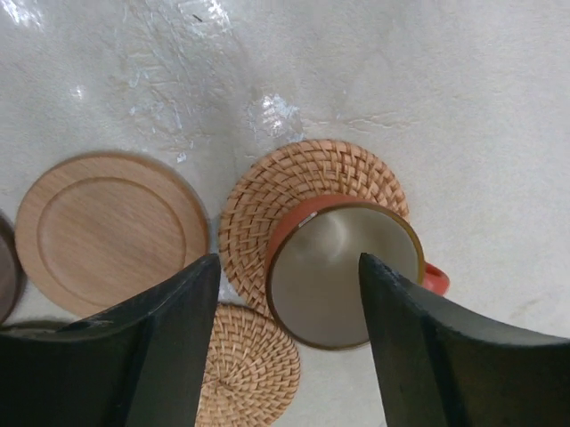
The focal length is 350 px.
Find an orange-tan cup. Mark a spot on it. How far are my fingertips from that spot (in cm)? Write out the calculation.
Where the fingertips would meet: pixel (288, 261), depth ≈ 14.9 cm
Orange-tan cup: pixel (319, 239), depth ≈ 17.6 cm
Ahead = object depth − fingertip depth = 17.6 − 14.9 = 2.7 cm
Right of the fingertips ≈ 1.5 cm
Down from the fingertips ≈ -0.7 cm
Total distance = √(ahead² + right² + down²) = √(2.7² + 1.5² + (-0.7)²) = 3.2 cm
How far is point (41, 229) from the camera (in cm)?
16.5
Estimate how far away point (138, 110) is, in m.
0.163
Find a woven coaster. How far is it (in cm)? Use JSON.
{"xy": [301, 171], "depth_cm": 17.9}
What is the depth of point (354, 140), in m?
0.184
